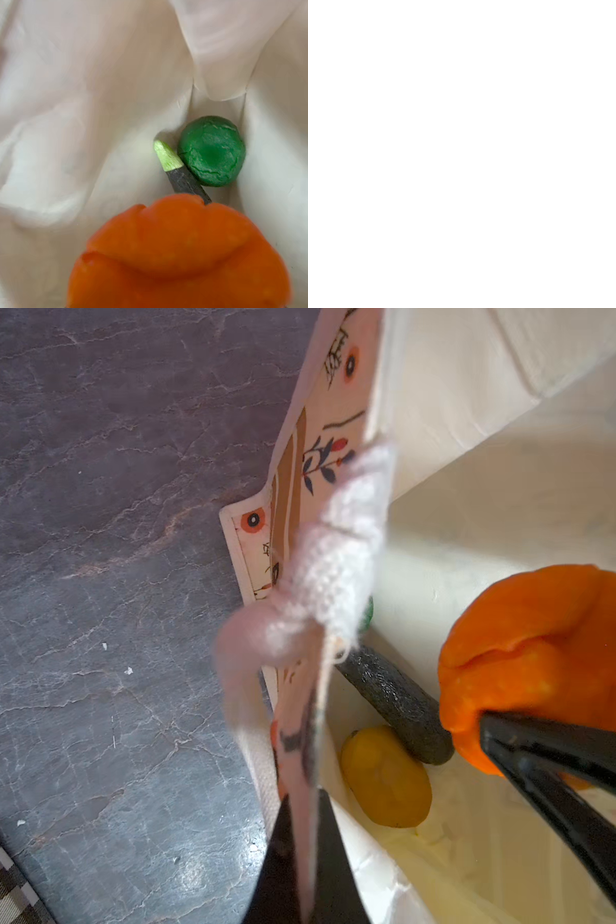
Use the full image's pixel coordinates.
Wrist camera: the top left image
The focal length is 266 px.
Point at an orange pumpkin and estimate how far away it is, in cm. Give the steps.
Pixel: (176, 294)
Edge pixels: (67, 296), (290, 296)
Size in the image = 290 − 67 = 223 px
Physical size ≈ 5.9 cm
Depth = focal length × physical size ÷ size in the image = 266 × 5.9 ÷ 223 = 7.0 cm
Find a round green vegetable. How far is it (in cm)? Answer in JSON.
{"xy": [212, 151], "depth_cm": 24.9}
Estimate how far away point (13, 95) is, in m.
0.088
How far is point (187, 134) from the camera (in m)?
0.258
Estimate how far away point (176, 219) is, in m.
0.076
